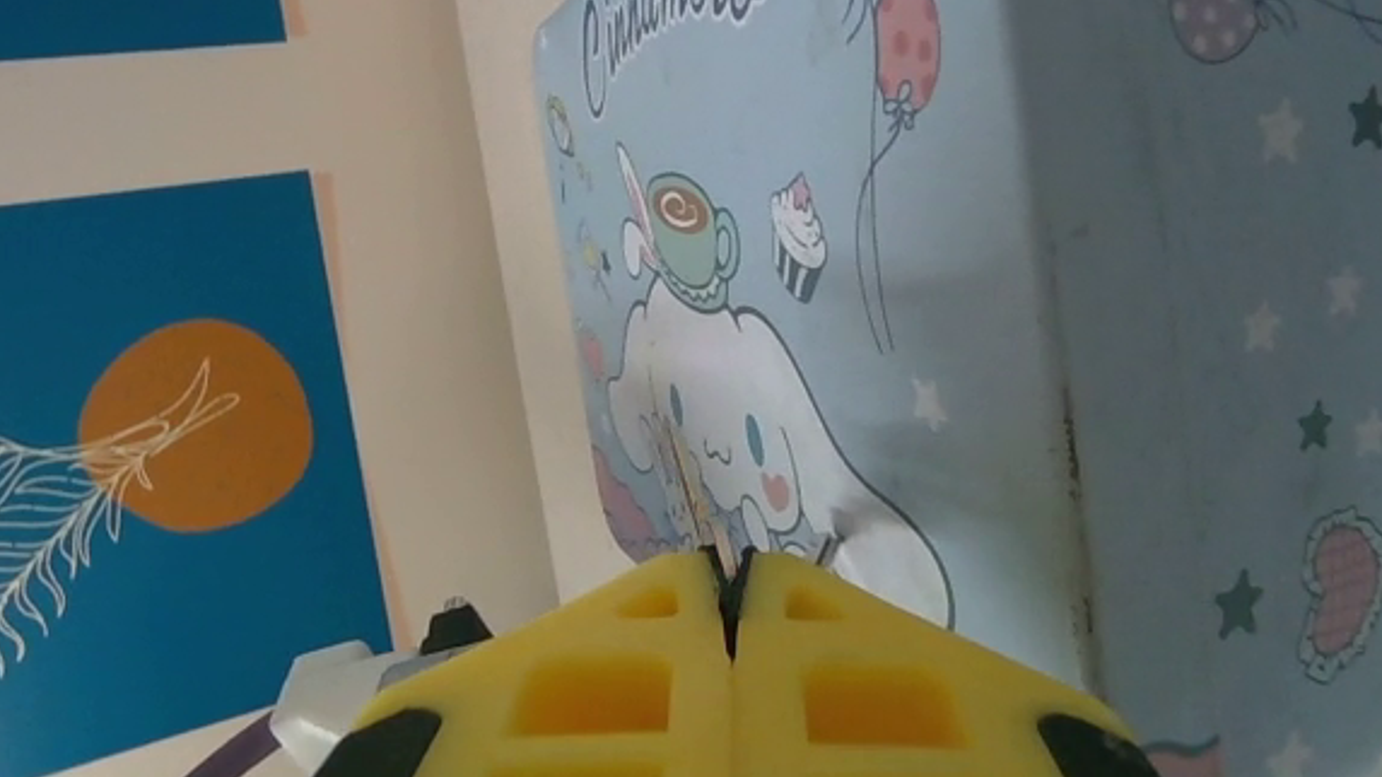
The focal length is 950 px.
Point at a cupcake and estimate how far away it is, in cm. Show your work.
Position in the image: (801, 230)
Opposite edges: (796, 177), (803, 300)
Apparent size = sqrt((803 - 796)^2 + (300 - 177)^2) = 123 px
Physical size ≈ 1.7 cm
Distance = focal length * physical size / apparent size = 950 * 1.7 / 123 = 13.1 cm
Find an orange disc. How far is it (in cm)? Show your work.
Position in the image: (242, 459)
Opposite edges: (140, 339), (260, 511)
Apparent size = sqrt((260 - 140)^2 + (511 - 339)^2) = 210 px
Physical size ≈ 16.1 cm
Distance = focal length * physical size / apparent size = 950 * 16.1 / 210 = 72.8 cm
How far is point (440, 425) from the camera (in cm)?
79.5
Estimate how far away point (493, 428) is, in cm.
81.1
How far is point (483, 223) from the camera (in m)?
0.824
